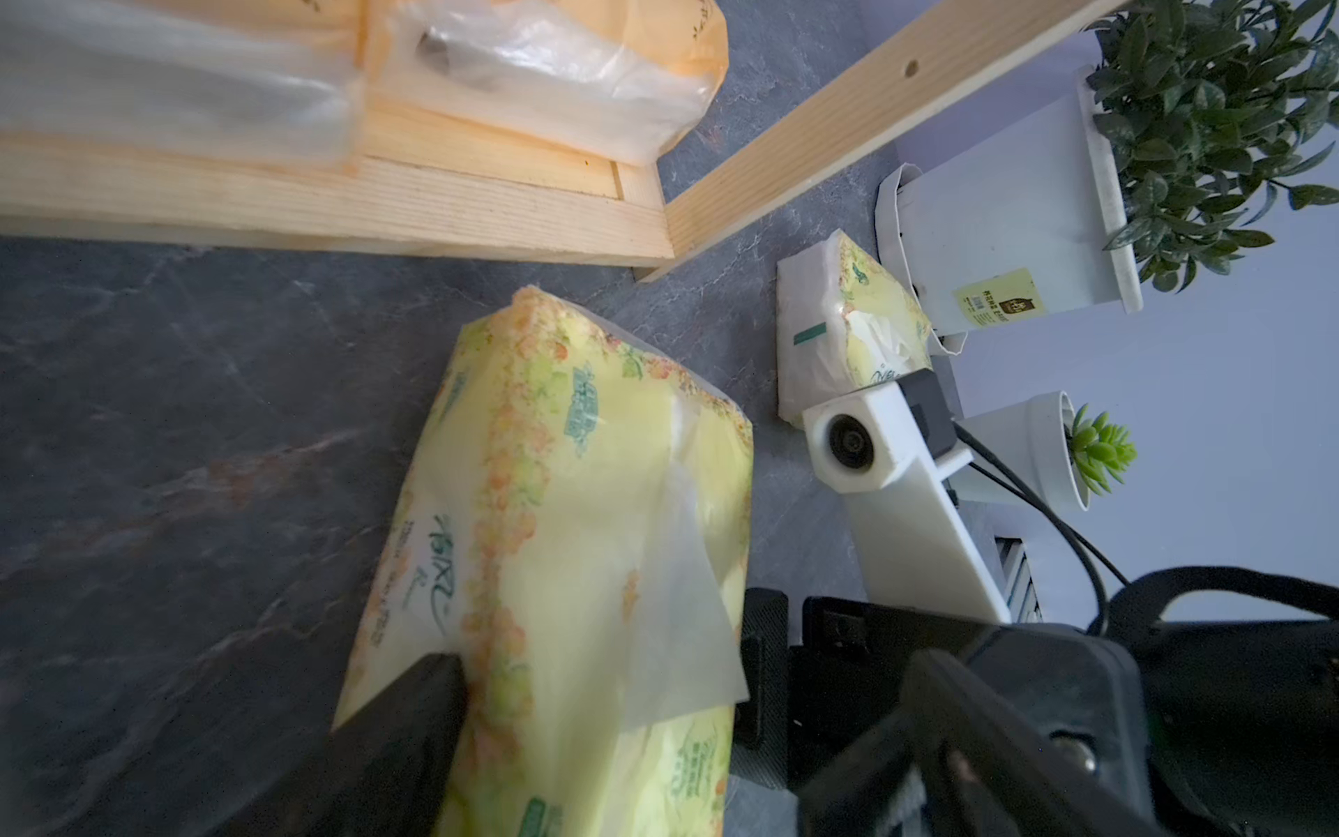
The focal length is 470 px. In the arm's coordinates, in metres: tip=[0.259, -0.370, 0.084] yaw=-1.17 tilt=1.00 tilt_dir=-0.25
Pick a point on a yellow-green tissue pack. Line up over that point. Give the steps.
Yellow-green tissue pack: at (853, 326)
Going straight down, the gripper lands at: (522, 636)
Offset right in the picture ≈ 0.141 m
Offset up in the picture ≈ 0.124 m
Picture right, in the arm's axes = (cos(yaw), sin(yaw)) = (cos(-1.17), sin(-1.17)) = (0.390, -0.921)
Picture up, in the arm's axes = (-sin(yaw), cos(yaw)) = (0.921, 0.390)
Move = offset right · picture right + offset up · picture up = 0.141 · (0.390, -0.921) + 0.124 · (0.921, 0.390) = (0.169, -0.082) m
Target = tip + move = (0.259, -0.370) + (0.169, -0.082) = (0.428, -0.452) m
Distance to move = √(0.169² + (-0.082)²) = 0.188 m
Lined up already (within 0.02 m)? 0.188 ≥ 0.02, so no
